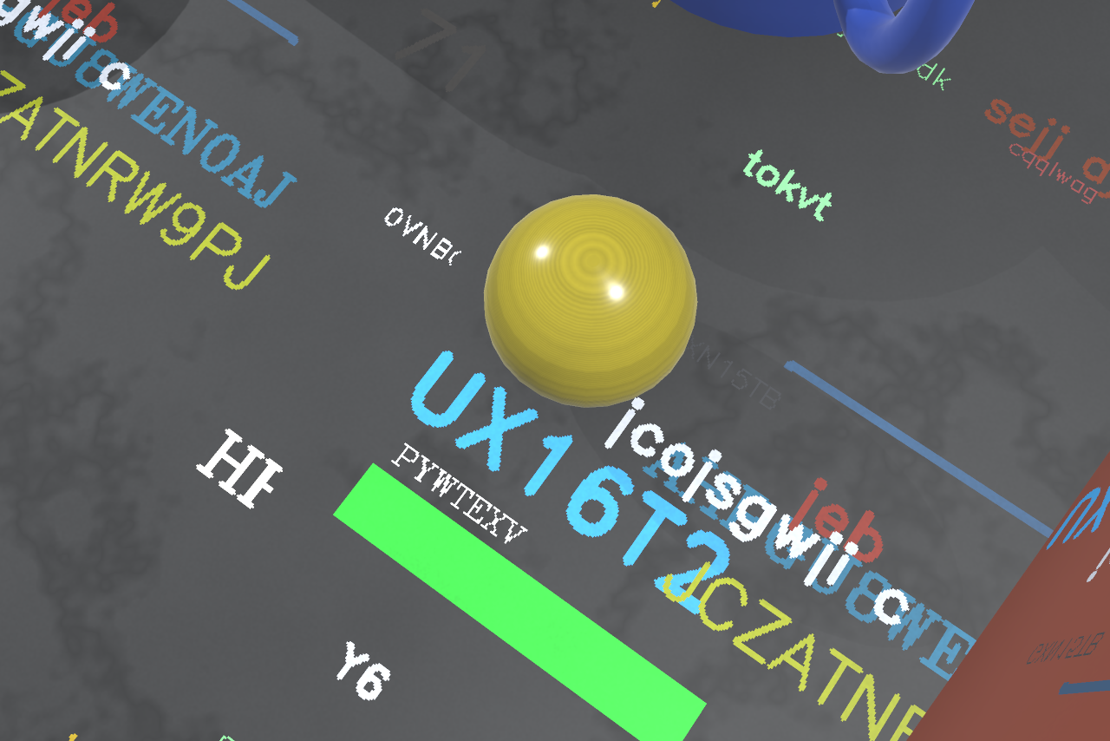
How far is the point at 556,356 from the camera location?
208 millimetres

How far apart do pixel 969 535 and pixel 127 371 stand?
170 mm

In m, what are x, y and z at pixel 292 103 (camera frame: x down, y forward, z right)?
(-0.058, 0.259, -0.057)

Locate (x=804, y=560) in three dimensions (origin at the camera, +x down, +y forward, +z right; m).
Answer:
(0.036, 0.230, 0.048)

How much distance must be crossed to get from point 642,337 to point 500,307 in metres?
0.026

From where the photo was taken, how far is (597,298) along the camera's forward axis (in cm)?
20.4

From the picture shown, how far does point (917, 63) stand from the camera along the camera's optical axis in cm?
21.1

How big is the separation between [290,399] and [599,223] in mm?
75

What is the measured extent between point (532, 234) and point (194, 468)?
8.3 cm

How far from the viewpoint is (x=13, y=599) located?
0.747ft

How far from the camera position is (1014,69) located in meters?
0.261

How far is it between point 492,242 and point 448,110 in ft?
0.106

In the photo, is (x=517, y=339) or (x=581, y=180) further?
(x=581, y=180)

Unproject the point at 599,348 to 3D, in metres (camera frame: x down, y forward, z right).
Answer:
(-0.004, 0.206, 0.008)

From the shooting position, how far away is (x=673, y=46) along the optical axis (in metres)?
0.263

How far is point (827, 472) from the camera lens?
0.235 m

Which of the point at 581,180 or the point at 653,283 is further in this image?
the point at 581,180

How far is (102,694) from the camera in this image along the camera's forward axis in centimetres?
22.2

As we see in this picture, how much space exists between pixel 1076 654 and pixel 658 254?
9.2 centimetres

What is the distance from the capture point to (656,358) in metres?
0.212

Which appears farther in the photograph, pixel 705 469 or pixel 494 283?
pixel 705 469
